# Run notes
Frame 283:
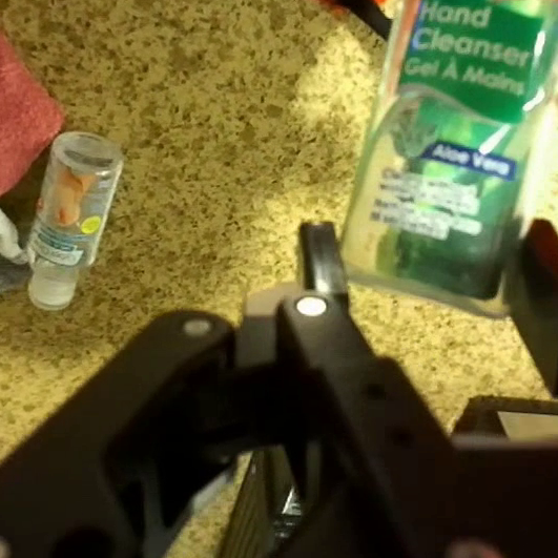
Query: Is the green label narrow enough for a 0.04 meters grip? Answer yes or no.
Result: Yes.
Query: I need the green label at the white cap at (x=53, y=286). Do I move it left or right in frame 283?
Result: Left.
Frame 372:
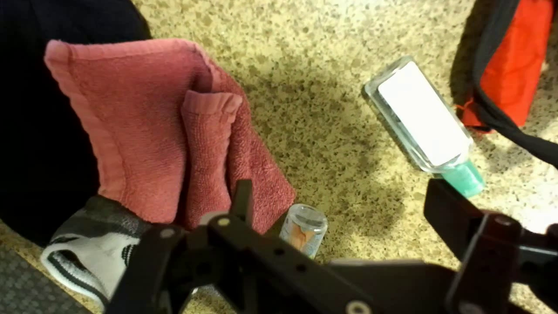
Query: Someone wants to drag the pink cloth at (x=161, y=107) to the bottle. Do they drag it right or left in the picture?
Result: Right.
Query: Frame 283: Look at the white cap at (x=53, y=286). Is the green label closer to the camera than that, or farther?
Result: Closer.
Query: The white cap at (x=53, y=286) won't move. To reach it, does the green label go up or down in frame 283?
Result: Down.
